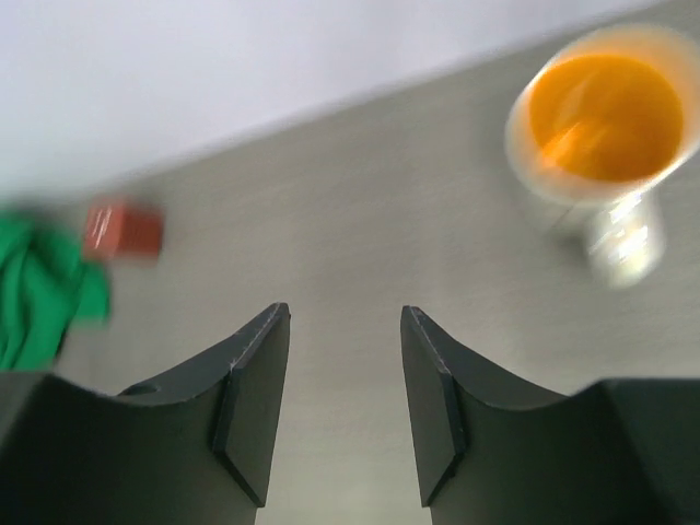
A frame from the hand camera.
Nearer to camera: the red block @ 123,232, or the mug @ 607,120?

the mug

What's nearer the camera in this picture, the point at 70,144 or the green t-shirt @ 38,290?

the point at 70,144

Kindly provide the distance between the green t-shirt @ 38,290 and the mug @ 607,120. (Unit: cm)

61 cm

